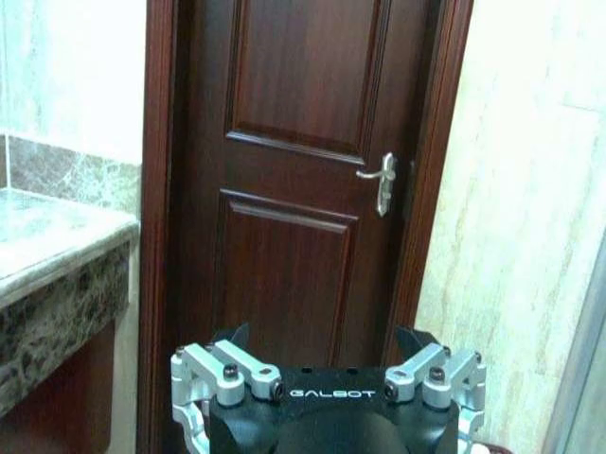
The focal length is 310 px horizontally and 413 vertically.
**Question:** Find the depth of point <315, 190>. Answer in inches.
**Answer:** Depth: 36.2 in.

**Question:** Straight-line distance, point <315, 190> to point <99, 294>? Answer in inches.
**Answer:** Around 23.3 in, point to point.

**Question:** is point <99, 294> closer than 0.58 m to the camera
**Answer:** No.

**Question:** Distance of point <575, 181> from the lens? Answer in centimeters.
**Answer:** Maybe 80.4 cm.

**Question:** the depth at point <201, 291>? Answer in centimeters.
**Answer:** Looks like 97.0 cm.

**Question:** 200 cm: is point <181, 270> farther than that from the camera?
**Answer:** No.

